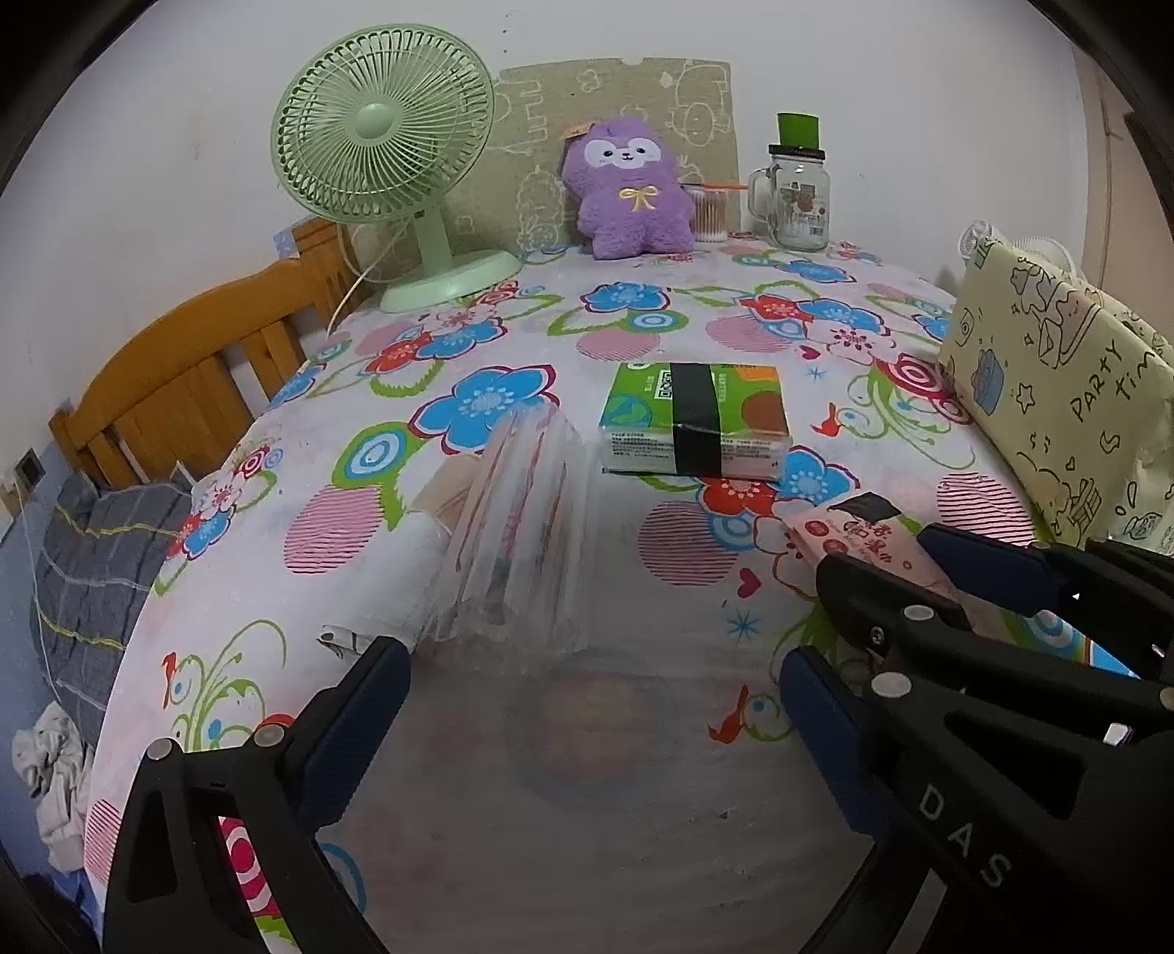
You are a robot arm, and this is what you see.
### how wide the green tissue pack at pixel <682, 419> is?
My estimate is 0.072 m.

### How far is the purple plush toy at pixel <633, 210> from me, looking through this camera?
Roughly 0.418 m from the viewpoint.

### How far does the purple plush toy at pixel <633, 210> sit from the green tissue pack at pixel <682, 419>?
Somewhere around 0.392 m.

